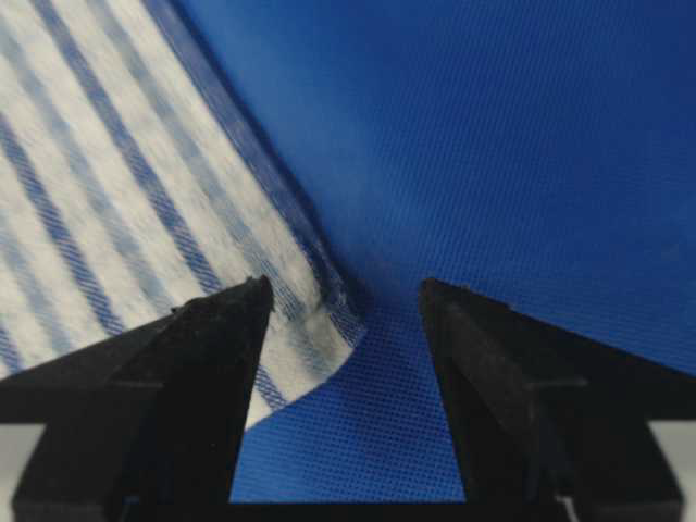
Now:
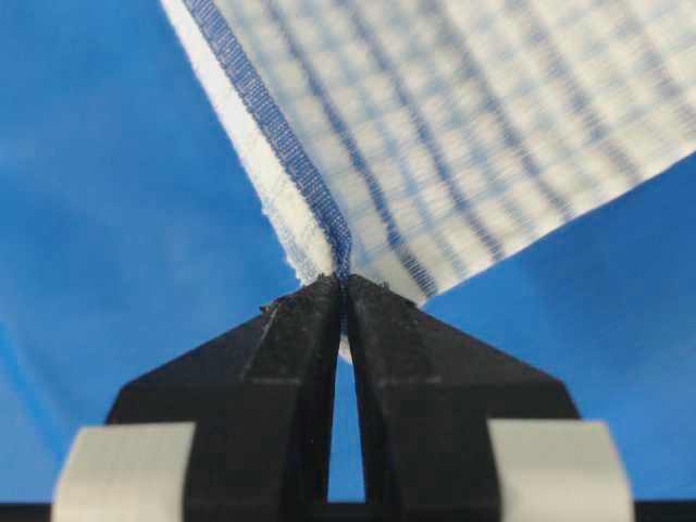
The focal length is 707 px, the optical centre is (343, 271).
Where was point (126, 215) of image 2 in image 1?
out of view
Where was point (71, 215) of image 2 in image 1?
out of view
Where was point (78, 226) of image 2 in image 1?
out of view
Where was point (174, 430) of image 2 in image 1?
on the gripper
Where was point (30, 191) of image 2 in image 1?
out of view
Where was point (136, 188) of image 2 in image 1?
out of view
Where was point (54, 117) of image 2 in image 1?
out of view
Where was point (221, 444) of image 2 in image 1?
on the gripper
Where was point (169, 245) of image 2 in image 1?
out of view
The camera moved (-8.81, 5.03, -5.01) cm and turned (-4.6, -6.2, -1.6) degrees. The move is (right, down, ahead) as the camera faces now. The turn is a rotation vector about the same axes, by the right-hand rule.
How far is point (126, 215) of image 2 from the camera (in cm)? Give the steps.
Match in image 1: out of view, so can't triangulate
Depth by eye ≈ 26.6 cm
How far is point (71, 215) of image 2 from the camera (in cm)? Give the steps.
Match in image 1: out of view, so can't triangulate
Depth by eye ≈ 26.9 cm
